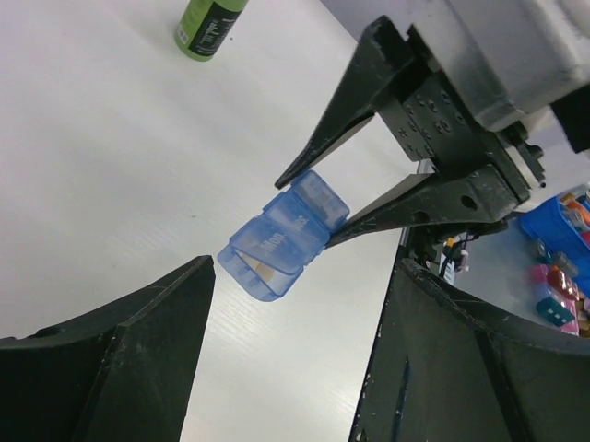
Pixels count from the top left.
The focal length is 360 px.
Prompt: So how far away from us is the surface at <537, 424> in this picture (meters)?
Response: 0.062m

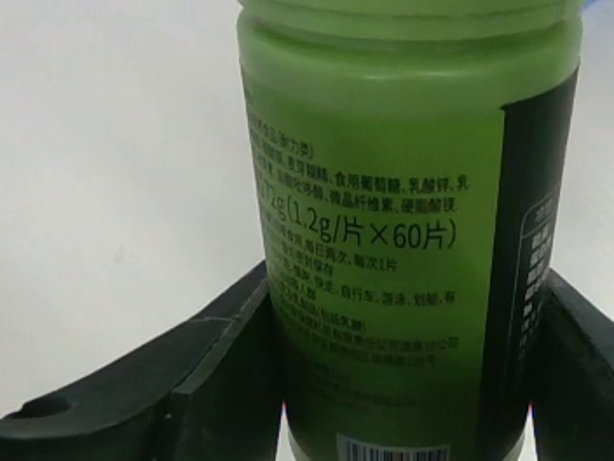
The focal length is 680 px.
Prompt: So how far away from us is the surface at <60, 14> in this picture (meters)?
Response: 0.374m

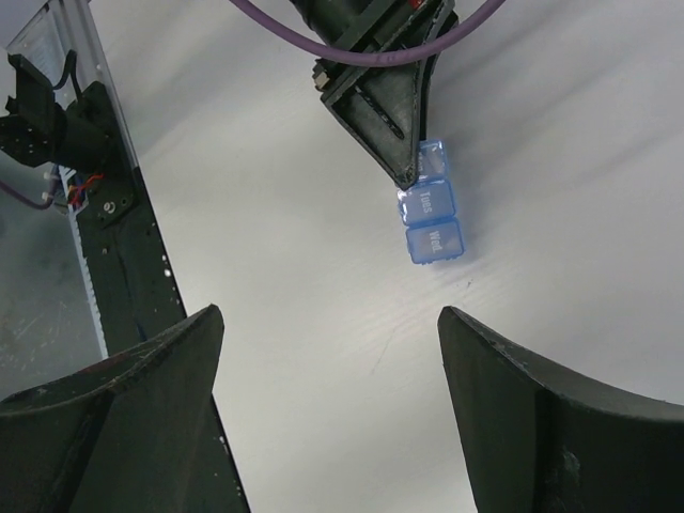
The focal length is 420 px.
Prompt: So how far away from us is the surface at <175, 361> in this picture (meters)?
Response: 0.104m

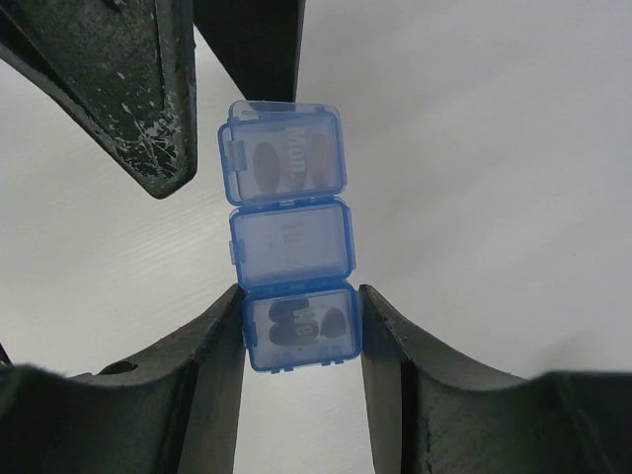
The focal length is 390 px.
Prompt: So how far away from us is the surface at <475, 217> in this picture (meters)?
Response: 0.328m

